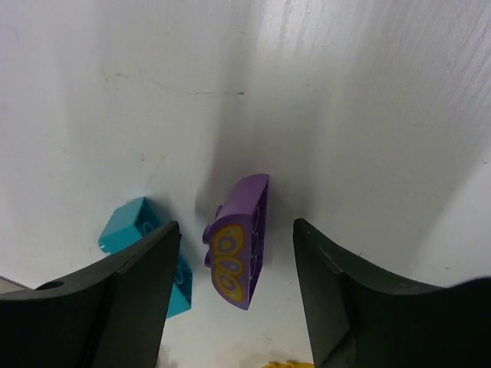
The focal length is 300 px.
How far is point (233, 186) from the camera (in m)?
0.153
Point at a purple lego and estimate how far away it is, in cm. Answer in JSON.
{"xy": [237, 238], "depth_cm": 12.7}
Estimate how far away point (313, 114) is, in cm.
12.3
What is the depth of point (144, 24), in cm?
12.2
